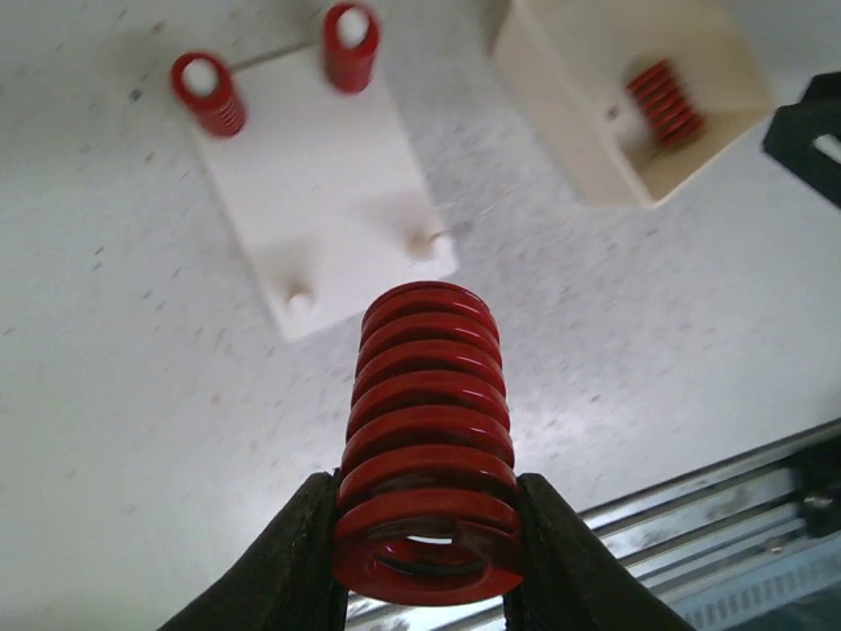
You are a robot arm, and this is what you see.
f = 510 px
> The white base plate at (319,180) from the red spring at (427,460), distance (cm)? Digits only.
26.7
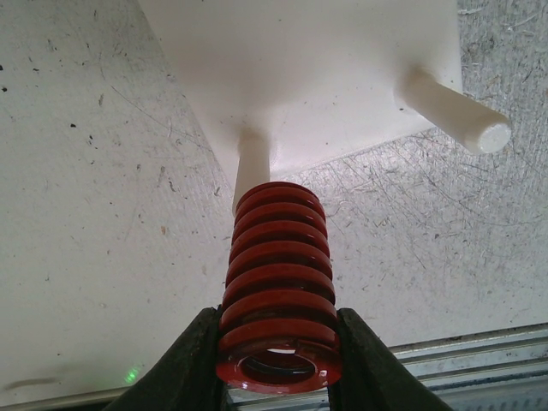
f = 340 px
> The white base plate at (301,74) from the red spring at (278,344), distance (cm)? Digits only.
11.6
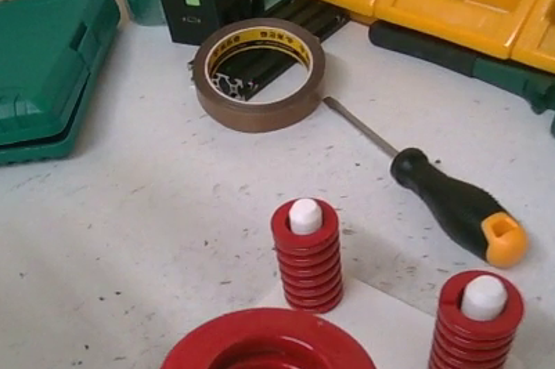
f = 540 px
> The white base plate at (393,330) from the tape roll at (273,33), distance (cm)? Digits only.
26.5
